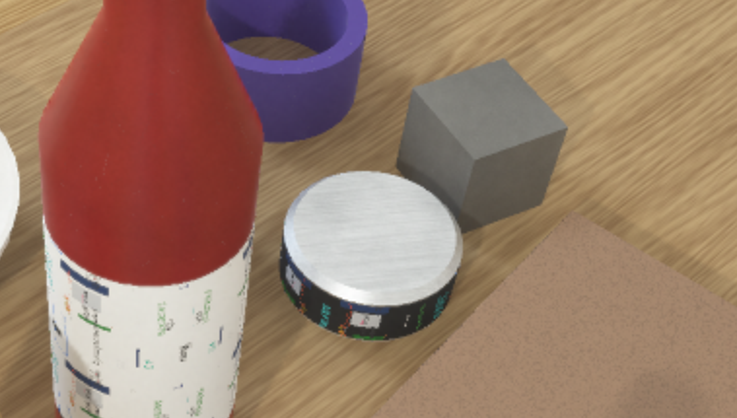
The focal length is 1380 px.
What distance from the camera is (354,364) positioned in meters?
0.64

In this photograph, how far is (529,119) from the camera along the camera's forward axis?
690 millimetres

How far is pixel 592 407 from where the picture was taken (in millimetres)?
606

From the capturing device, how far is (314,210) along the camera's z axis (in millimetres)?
657
